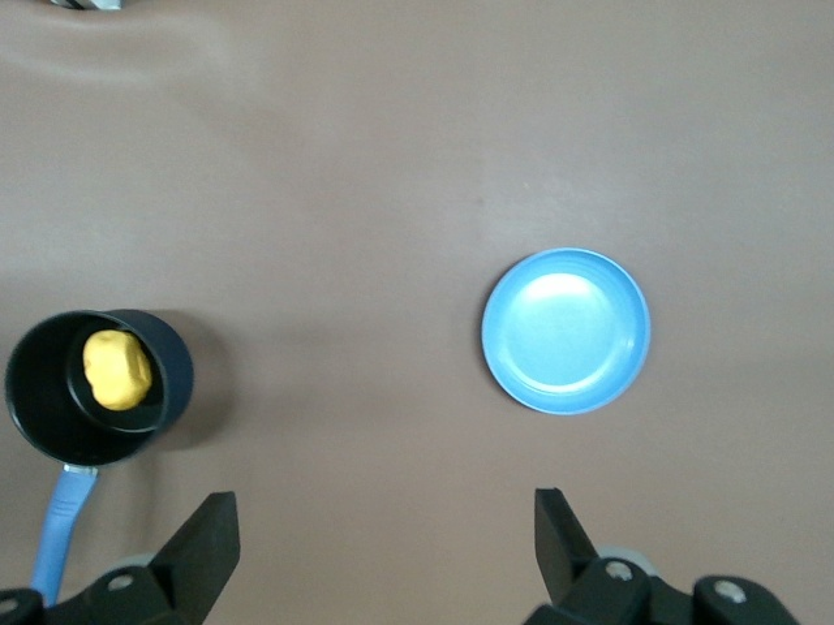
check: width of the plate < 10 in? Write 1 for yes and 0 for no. 1
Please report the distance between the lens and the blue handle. about 21.7 in
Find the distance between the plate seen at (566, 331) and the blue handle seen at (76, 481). about 22.8 in
